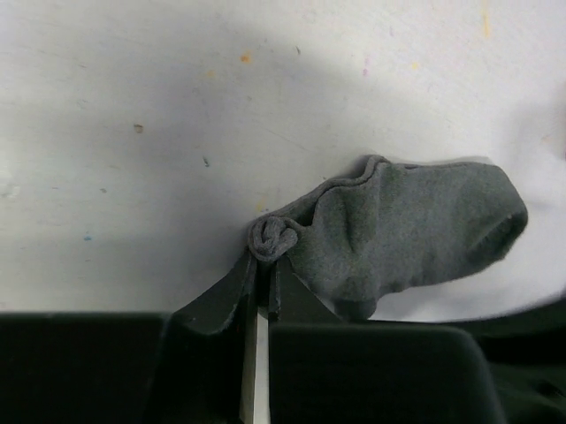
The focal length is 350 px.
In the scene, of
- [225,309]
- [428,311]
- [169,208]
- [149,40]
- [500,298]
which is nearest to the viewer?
[225,309]

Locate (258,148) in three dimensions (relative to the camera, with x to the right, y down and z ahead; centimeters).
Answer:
(-0.9, -2.6, 13.6)

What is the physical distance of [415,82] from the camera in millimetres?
169

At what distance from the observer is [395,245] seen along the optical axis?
7.55 inches

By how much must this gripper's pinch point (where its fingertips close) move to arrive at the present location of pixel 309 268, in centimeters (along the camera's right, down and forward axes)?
(1.9, 0.8, 1.4)

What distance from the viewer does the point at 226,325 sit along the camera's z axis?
2.74 inches

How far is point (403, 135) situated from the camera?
17.9cm

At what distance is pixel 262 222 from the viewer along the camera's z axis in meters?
0.15

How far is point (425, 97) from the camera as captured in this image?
178 mm

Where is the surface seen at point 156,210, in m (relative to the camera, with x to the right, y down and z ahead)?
(-0.045, -0.001, 0.124)

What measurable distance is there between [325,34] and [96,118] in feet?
0.29

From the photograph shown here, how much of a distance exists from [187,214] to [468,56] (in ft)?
0.55

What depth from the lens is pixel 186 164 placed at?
123 mm

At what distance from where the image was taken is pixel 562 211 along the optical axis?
1.181 feet

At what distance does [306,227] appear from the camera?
15.4 cm

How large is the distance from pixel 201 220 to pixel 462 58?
0.16 meters

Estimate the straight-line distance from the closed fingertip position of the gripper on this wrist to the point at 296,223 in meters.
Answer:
0.02

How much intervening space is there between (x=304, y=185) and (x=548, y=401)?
0.13 meters

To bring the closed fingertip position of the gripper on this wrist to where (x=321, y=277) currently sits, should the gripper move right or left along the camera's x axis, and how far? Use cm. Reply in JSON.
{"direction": "right", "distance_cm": 2.5}

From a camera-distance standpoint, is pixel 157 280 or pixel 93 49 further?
pixel 157 280

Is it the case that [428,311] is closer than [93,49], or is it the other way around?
[93,49]

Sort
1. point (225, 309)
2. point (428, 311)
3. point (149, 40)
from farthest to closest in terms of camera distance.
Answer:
point (428, 311)
point (149, 40)
point (225, 309)

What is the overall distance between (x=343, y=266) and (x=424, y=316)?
144 mm

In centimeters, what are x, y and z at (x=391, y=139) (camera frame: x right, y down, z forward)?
(5.6, -3.8, 17.6)

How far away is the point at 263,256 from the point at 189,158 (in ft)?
0.15

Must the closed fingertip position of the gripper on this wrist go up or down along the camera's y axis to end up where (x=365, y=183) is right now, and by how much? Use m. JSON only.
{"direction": "up", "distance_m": 0.032}
